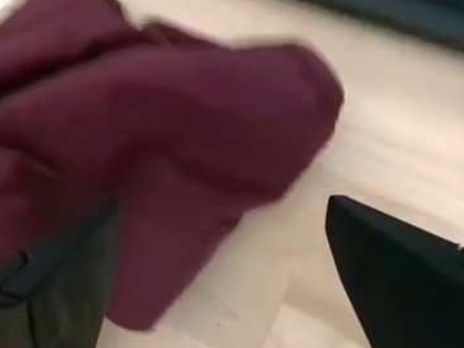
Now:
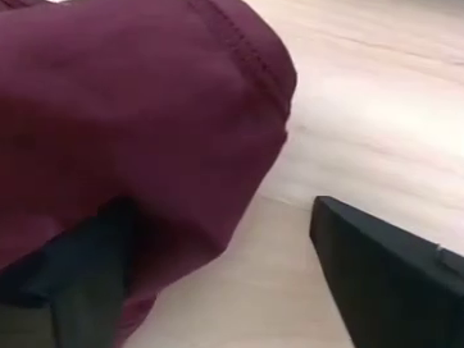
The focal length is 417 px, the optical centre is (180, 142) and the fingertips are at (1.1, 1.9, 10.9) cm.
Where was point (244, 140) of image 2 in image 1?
[305, 136]
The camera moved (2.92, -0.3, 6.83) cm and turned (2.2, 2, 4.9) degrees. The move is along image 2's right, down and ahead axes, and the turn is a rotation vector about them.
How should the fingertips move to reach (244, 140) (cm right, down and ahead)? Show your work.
Match in image 1: (305, 136)
Lens distortion: small
With the camera's turn undone = (305, 136) rotated by (-2.2, -2, -4.9) degrees = (289, 142)
Disparity in x = 289 − 244 = 45 px
Pixels from centre = 289 − 180 = 109 px
Depth = (focal length × move right − pixels from centre × move ahead) / disparity = (417 × 2.92 − 109 × 6.83) / 45 = (1217.64 − 744.47) / 45 = 473.17 / 45 = 10.5 cm
Right of the camera = (x − centre x) × depth / focal length = (244 − 180) × 10.5 / 417 = 1.6 cm
Down from the camera = (y − centre y) × depth / focal length = (140 − 142) × 10.5 / 417 = -0.1 cm
Offset = (right, down, depth) − fingertips = (1.6, -0.1, 10.5) − (1.1, 1.9, 10.9) = (0.5, -2.0, -0.4) cm
Between the fingers? no
